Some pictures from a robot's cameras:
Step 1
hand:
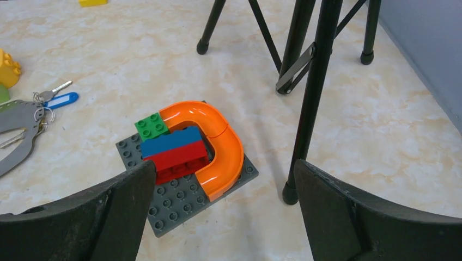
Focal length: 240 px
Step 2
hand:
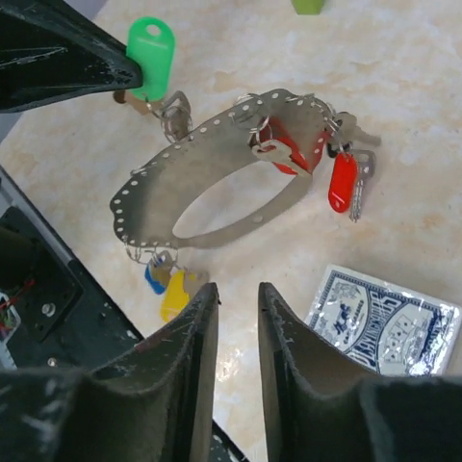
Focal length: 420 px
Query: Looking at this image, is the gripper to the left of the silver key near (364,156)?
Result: Yep
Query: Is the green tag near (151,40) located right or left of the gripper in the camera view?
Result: Left
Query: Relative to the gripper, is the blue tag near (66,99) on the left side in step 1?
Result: Yep
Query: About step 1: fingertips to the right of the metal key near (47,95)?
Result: Yep
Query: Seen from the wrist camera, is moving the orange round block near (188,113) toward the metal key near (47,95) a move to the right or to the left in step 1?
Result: Left
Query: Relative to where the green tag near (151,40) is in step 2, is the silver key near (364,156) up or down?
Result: Down
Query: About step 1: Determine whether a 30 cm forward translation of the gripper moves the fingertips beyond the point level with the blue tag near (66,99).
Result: Yep
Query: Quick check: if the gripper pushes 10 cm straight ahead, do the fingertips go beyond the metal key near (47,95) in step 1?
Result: Nope
